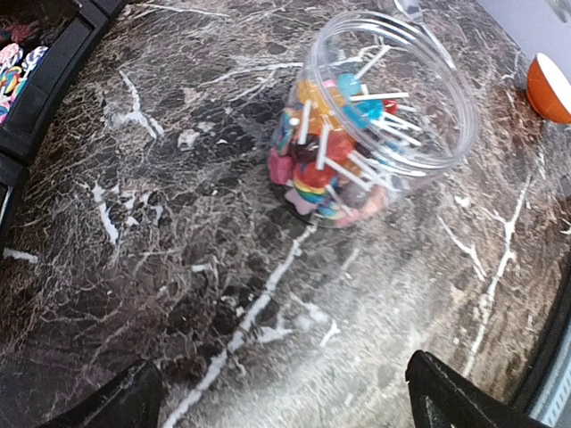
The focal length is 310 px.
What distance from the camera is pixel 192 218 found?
174mm

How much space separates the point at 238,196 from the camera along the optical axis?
0.605ft

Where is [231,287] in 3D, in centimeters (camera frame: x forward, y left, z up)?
(16.8, 2.6, -4.1)

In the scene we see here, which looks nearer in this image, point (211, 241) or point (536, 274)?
point (211, 241)

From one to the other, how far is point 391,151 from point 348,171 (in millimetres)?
26

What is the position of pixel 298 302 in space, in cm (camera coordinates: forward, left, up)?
(17.5, -1.2, -5.1)

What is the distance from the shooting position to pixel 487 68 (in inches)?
12.36

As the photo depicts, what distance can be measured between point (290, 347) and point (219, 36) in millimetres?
236

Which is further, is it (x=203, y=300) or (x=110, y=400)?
(x=203, y=300)

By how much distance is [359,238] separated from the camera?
19.5cm

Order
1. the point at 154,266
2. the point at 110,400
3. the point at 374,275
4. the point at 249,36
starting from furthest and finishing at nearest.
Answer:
the point at 249,36, the point at 374,275, the point at 154,266, the point at 110,400

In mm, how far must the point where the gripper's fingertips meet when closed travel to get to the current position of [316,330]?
83

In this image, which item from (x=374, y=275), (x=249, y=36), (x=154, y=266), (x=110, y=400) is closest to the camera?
(x=110, y=400)

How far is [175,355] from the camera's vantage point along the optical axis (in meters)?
0.150

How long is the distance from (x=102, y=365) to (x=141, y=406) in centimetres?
8.5

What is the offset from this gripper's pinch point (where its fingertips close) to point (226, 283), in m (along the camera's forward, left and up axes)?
(0.076, 0.032, 0.016)

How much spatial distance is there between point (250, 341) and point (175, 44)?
0.725ft

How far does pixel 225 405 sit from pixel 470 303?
0.634ft

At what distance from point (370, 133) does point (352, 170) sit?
0.074 ft

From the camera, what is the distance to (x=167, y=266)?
163 millimetres

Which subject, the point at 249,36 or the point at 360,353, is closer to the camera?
the point at 360,353

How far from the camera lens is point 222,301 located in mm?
165

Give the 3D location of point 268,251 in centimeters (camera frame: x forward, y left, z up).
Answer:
(17.9, 0.6, -2.1)

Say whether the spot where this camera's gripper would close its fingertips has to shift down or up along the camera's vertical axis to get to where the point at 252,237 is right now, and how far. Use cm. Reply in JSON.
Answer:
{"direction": "up", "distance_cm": 4.1}

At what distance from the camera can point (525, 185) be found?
0.263m

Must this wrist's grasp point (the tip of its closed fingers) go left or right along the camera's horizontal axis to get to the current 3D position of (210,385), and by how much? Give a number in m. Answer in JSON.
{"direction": "left", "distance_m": 0.040}

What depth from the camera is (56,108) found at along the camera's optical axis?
0.485ft
